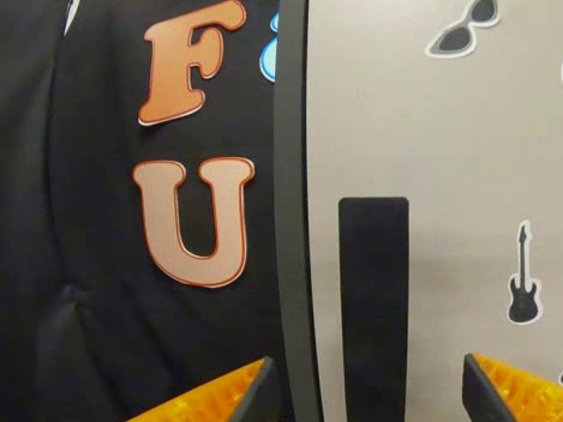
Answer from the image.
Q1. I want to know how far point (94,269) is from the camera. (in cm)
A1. 88.4

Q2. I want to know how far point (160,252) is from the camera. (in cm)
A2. 83.8

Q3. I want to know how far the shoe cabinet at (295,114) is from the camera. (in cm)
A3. 18.6

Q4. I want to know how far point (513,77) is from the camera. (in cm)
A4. 16.0

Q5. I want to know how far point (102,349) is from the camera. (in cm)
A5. 88.8

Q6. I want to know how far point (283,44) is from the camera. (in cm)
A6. 18.6

